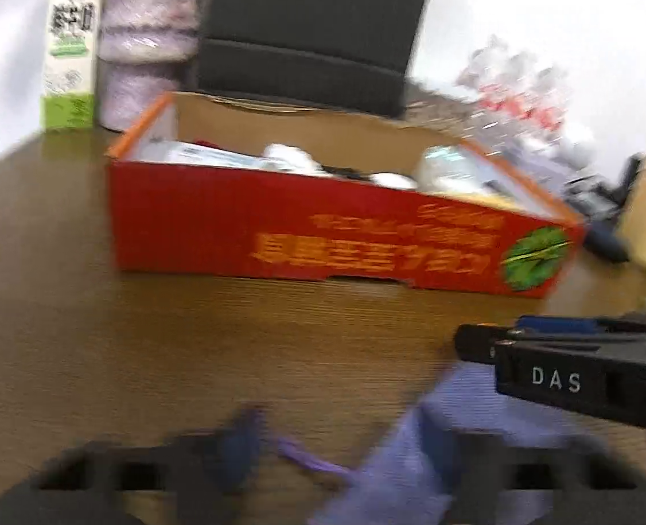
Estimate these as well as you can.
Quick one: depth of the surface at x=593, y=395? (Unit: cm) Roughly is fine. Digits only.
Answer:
11
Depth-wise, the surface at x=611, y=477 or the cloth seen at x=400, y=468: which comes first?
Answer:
surface at x=611, y=477
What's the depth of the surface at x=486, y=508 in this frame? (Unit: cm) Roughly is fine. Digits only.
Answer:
6
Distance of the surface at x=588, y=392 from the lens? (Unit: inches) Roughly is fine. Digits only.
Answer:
4
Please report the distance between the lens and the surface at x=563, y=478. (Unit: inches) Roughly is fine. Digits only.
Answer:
3
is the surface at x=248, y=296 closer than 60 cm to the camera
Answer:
yep
